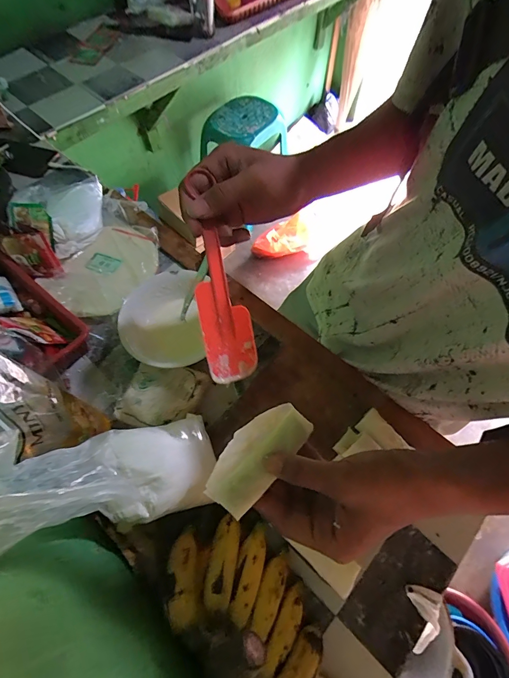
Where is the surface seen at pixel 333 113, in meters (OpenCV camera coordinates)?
(0.464, -1.324, 2.049)

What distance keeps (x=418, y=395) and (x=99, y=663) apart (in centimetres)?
36.1

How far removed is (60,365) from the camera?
20.57 inches

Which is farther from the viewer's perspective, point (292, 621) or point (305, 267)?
point (305, 267)

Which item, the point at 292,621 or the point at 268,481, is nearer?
the point at 268,481

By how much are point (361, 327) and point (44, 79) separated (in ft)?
3.653

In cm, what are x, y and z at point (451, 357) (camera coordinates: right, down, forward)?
(17.4, 1.6, 30.9)

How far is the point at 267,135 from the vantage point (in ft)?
4.755

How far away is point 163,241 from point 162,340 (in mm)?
216

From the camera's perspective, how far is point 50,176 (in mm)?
737

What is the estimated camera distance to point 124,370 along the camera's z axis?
1.594 feet

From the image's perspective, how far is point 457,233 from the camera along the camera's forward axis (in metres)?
0.279

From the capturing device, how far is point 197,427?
431mm

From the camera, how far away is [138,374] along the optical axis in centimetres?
47.5

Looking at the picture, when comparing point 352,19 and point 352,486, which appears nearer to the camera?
point 352,486

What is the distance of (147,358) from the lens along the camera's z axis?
476mm

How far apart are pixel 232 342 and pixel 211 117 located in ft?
4.897

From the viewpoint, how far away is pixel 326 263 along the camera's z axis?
1.996 feet

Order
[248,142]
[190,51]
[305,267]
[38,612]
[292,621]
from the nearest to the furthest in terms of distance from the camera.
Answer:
[38,612], [292,621], [190,51], [248,142], [305,267]

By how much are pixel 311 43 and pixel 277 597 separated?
2.280 metres

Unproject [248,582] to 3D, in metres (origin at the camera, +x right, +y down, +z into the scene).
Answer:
(-0.007, 0.257, 0.368)

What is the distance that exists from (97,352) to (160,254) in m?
0.201

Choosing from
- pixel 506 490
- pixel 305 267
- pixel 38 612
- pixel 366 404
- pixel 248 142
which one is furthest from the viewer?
pixel 305 267
